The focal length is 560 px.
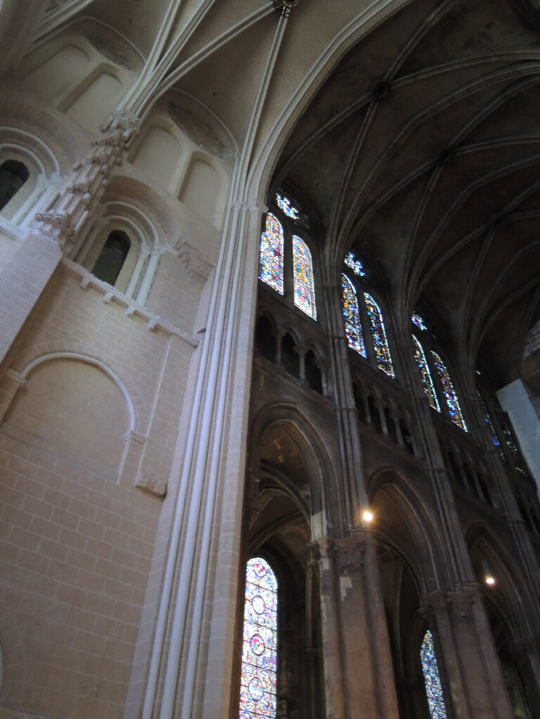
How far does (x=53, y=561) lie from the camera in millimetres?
5273

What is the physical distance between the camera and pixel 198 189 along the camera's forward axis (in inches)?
434

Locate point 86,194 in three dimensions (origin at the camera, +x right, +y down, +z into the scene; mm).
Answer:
(-2579, -2331, 7902)

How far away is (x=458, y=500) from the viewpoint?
12125mm

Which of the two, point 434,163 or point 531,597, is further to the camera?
point 434,163

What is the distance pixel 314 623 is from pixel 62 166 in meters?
10.4

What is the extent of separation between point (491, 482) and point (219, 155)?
10.2 metres

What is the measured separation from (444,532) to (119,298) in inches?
293

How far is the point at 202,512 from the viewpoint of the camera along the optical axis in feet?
20.6

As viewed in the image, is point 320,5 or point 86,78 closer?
point 86,78

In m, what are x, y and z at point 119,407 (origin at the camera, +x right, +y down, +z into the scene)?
(-1.87, 0.60, 6.99)

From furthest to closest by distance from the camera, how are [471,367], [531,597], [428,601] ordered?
[471,367] → [531,597] → [428,601]

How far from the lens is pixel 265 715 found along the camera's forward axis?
34.0 ft

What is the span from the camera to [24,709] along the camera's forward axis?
14.8ft

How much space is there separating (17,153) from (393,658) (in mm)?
13233

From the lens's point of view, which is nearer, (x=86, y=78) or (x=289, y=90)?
(x=86, y=78)

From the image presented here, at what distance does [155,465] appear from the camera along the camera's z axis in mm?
6805

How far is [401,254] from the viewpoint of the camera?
54.5 ft

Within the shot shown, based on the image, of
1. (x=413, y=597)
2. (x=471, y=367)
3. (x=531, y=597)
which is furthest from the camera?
(x=471, y=367)

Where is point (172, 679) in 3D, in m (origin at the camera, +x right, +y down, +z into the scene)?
(-0.88, 2.88, 5.05)

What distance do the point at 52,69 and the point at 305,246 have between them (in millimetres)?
6888

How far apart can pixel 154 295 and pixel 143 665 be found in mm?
5127

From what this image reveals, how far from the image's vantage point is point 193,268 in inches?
371
